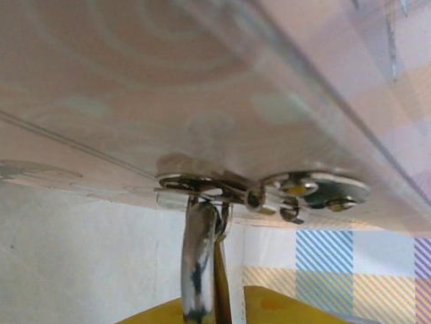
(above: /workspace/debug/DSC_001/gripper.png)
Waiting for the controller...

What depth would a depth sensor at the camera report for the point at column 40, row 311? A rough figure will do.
~0.15m
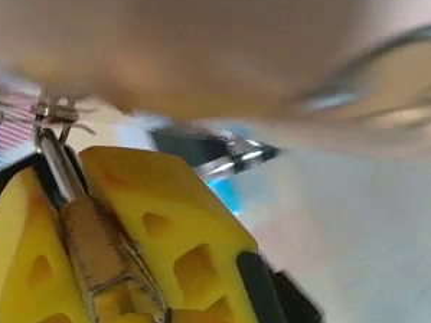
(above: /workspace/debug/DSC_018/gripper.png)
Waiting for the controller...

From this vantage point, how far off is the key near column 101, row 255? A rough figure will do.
~0.10m
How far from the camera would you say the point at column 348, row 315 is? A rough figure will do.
~0.44m
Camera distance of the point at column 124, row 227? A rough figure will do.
~0.11m
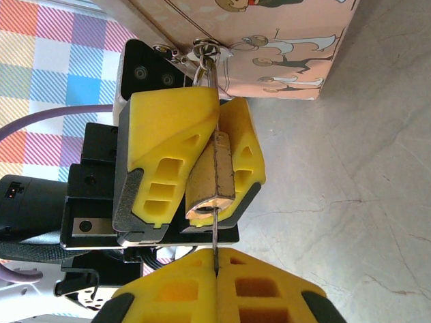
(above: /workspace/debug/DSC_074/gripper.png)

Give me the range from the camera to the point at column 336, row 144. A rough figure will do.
~0.20m
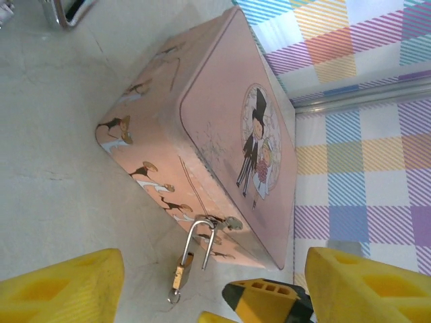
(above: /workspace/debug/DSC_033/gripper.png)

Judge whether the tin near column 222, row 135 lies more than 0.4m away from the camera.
no
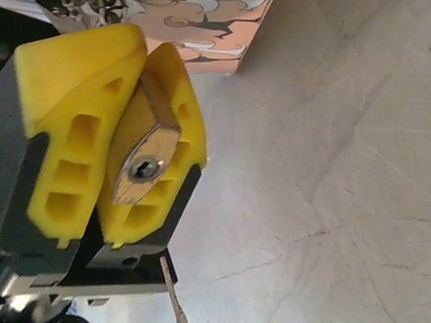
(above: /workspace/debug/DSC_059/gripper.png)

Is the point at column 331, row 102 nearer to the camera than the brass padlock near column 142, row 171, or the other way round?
the brass padlock near column 142, row 171
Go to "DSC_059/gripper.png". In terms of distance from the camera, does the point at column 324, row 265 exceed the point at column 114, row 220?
yes
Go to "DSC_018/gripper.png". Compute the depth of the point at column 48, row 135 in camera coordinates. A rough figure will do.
~0.14m
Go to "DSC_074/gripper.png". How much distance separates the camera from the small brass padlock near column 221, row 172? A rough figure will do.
~0.09m
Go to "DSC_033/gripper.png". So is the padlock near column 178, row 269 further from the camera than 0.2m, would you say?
yes
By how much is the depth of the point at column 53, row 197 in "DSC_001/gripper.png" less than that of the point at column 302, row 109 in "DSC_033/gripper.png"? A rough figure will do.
0.64m
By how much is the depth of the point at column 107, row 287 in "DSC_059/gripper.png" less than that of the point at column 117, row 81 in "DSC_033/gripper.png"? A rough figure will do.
0.07m
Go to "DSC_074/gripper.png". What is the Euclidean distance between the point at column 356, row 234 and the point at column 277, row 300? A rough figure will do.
~0.14m
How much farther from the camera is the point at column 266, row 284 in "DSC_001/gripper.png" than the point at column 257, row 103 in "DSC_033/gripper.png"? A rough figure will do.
0.29m
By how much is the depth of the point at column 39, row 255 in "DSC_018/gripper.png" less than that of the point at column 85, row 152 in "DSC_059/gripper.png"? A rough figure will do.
0.02m
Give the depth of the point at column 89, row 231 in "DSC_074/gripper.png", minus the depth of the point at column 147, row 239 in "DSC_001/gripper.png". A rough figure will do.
-0.10m
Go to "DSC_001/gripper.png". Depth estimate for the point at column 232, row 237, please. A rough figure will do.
~0.47m
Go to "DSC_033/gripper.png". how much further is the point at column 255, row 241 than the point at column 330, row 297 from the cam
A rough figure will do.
~0.18m
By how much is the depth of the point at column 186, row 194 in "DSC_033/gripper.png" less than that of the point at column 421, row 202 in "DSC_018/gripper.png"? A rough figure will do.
0.05m
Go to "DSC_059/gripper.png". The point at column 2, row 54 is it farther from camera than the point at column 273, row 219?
no
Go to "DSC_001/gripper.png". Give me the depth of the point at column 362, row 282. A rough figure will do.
~0.53m
